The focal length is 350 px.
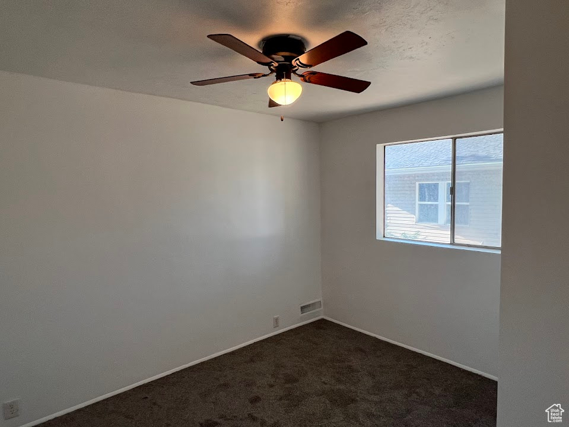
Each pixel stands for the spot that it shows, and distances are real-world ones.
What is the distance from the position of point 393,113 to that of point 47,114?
308 centimetres

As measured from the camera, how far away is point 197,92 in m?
2.92

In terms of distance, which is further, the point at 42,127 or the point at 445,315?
the point at 445,315

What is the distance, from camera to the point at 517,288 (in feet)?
3.64

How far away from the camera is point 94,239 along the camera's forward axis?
273cm

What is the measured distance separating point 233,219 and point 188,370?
150 centimetres

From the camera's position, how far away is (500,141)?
2980 mm

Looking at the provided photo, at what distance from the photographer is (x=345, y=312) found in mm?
4250

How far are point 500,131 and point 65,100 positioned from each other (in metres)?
3.48

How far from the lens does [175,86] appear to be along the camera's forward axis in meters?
2.72

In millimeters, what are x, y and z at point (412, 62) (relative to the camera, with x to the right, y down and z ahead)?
(840, -991, 2264)

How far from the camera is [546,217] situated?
1.04m

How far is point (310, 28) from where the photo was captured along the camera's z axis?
1.76 meters

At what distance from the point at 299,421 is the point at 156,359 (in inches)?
55.3

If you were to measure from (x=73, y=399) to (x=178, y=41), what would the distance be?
2.70m

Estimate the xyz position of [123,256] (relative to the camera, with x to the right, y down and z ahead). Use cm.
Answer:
(-135, 36, 288)

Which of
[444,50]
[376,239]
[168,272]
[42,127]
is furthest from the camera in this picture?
[376,239]

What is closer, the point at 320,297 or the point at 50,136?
the point at 50,136

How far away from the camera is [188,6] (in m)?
1.53

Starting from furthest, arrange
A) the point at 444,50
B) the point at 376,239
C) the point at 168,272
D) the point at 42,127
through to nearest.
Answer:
the point at 376,239 > the point at 168,272 > the point at 42,127 > the point at 444,50

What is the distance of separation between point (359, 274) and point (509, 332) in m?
2.97

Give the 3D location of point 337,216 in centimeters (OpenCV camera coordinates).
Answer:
(65, 4, 427)

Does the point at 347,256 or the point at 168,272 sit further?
the point at 347,256
